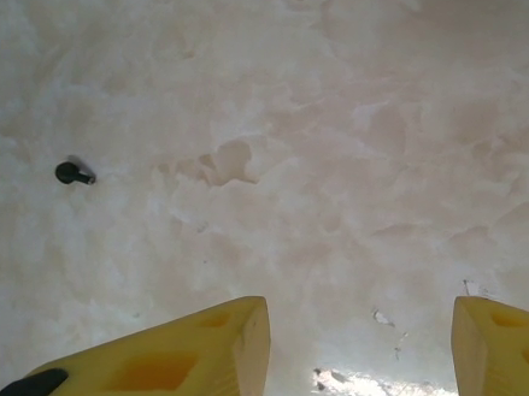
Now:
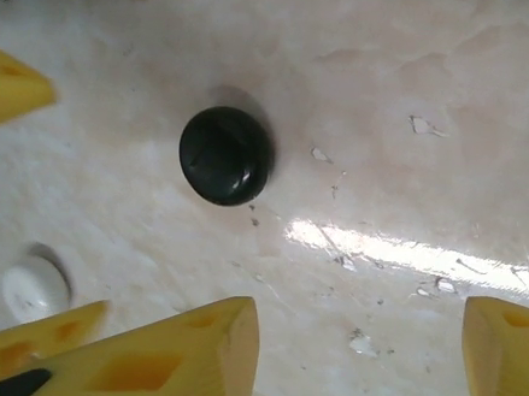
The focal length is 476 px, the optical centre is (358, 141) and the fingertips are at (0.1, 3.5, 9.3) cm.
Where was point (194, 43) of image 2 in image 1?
[264, 221]
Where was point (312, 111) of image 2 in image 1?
[374, 278]
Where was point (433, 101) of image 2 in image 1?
[482, 267]
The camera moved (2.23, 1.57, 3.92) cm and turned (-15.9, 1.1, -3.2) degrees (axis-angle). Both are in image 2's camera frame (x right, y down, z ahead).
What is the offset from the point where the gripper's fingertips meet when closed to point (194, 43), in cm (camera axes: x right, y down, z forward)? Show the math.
Match in image 1: (264, 221)
Lens distortion: small
Without the rotation = (264, 221) rotated by (15.9, -1.1, 3.2) degrees = (254, 82)
Parallax in x = 254 - 194 = 60 px
Pixels from centre = 254 - 358 = -104 px
Depth = (focal length * move right - pixels from centre * move ahead) / parallax = (476 * 2.23 - (-104) * 3.92) / 60 = (1061.48 - (-407.68)) / 60 = 1469.16 / 60 = 24.5 cm
Right of the camera = (x - centre x) * depth / focal length = (194 - 358) * 24.5 / 476 = -8.4 cm
Down from the camera = (y - centre y) * depth / focal length = (43 - 141) * 24.5 / 476 = -5.0 cm
From the fingertips = (right, down, depth) - fingertips = (-8.4, -5.0, 24.5) - (0.1, 3.5, 9.3) = (-8.5, -8.5, 15.2) cm
Between the fingers? no
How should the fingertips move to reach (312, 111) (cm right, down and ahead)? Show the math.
Match in image 1: (374, 278)
Lens distortion: small
Without the rotation = (374, 278) rotated by (15.9, -1.1, 3.2) degrees = (361, 143)
Parallax in x = 361 - 312 = 49 px
Pixels from centre = 361 - 358 = 3 px
Depth = (focal length * move right - pixels from centre * move ahead) / parallax = (476 * 2.23 - 3 * 3.92) / 49 = (1061.48 - 11.76) / 49 = 1049.72 / 49 = 21.4 cm
Right of the camera = (x - centre x) * depth / focal length = (312 - 358) * 21.4 / 476 = -2.1 cm
Down from the camera = (y - centre y) * depth / focal length = (111 - 141) * 21.4 / 476 = -1.3 cm
From the fingertips = (right, down, depth) - fingertips = (-2.1, -1.3, 21.4) - (0.1, 3.5, 9.3) = (-2.2, -4.8, 12.1) cm
Between the fingers? no
